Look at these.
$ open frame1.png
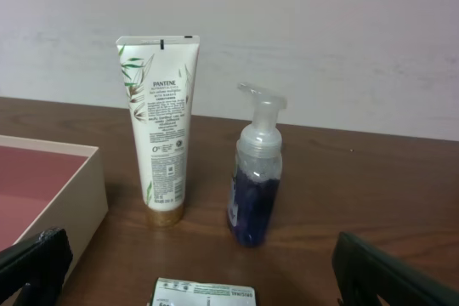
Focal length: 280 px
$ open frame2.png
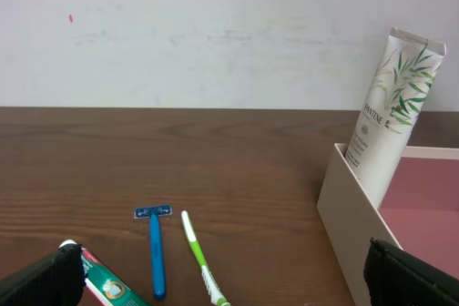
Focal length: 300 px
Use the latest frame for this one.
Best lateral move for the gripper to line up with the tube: right.
